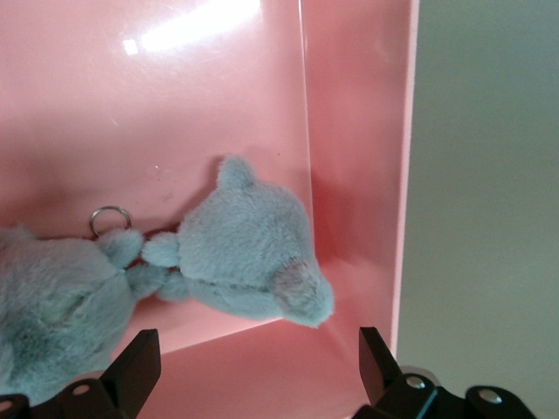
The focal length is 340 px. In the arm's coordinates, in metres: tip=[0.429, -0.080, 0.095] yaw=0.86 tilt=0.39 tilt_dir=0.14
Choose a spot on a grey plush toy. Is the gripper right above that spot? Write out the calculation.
Grey plush toy: at (248, 254)
Going straight down, the gripper lands at: (243, 292)
Error right in the image ≈ 0.005 m
Error up in the image ≈ 0.024 m
Image right, in the arm's axes = (cos(yaw), sin(yaw)) = (cos(0.86), sin(0.86)) = (0.652, 0.758)
Image up, in the arm's axes = (-sin(yaw), cos(yaw)) = (-0.758, 0.652)
Move = error right * image right + error up * image up = 0.005 * (0.652, 0.758) + 0.024 * (-0.758, 0.652) = (-0.015, 0.019) m
New position = tip + move = (0.429, -0.080) + (-0.015, 0.019) = (0.414, -0.061) m
Distance to move = sqrt((-0.015)^2 + 0.019^2) = 0.024 m
Lined up (within 0.02 m)? 0.024 >= 0.02, so no
